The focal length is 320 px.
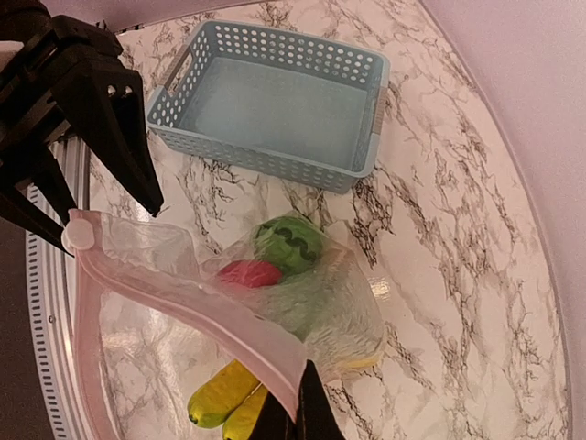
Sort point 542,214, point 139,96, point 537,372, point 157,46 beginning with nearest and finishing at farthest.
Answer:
point 139,96 < point 537,372 < point 542,214 < point 157,46

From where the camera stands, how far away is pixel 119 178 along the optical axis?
0.429 feet

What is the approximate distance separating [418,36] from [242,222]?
1.680 ft

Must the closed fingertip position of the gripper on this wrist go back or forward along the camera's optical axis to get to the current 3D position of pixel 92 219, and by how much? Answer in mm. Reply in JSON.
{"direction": "forward", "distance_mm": 36}

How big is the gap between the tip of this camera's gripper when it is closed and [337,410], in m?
0.327

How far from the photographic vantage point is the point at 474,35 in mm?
477

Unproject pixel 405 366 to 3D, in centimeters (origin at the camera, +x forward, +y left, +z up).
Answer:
(36.5, -15.8, -19.6)

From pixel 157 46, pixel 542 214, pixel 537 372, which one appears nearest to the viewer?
pixel 537 372

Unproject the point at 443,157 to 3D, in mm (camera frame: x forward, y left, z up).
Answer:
(451, -250, 95)

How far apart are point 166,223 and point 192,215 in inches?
1.52

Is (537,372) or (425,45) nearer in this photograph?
(537,372)

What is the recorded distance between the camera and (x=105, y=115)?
4.47 inches

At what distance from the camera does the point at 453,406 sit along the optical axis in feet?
1.136

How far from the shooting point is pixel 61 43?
0.322 ft

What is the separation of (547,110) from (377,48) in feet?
1.064

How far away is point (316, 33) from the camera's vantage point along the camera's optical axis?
51.9 cm

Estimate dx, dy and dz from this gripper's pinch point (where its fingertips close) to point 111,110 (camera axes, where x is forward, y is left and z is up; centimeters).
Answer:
(2.3, 7.6, 9.8)

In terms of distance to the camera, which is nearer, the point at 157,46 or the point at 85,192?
the point at 85,192

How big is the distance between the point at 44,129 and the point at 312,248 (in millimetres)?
288

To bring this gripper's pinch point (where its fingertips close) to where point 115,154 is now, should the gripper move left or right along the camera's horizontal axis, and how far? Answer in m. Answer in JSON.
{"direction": "left", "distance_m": 0.076}

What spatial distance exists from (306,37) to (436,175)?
11.17 inches

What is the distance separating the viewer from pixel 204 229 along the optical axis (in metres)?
0.410

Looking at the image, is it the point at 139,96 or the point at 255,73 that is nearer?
the point at 139,96

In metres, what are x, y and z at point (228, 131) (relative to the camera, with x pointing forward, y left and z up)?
(0.450, 0.084, 0.127)

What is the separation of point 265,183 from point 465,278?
1.040 ft

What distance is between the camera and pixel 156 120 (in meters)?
0.387

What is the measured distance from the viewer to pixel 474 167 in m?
0.449
